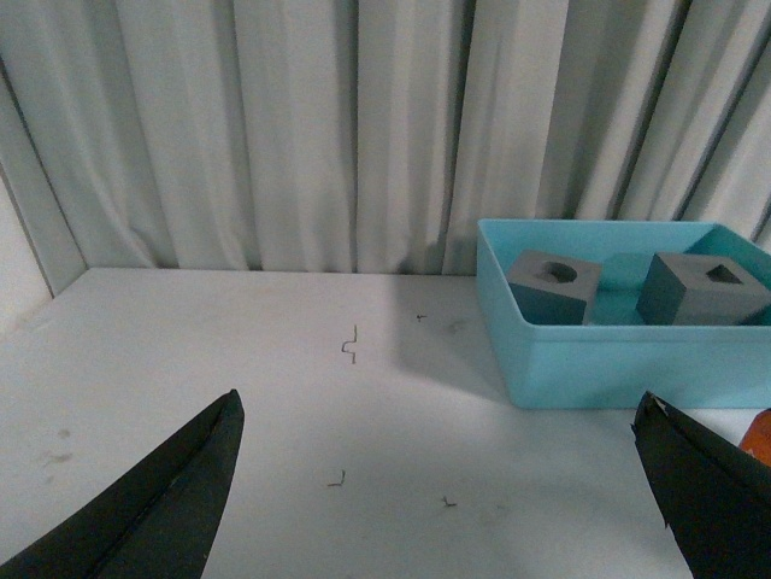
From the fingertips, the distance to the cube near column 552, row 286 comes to 423mm.
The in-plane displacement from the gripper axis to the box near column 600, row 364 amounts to 181mm to the right and 193mm down.
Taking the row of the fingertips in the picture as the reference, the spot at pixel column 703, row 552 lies below it.
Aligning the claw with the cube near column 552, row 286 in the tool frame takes 163mm to the right and 168mm down.
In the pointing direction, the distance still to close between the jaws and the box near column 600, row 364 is 256mm.
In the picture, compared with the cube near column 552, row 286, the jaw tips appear lower.
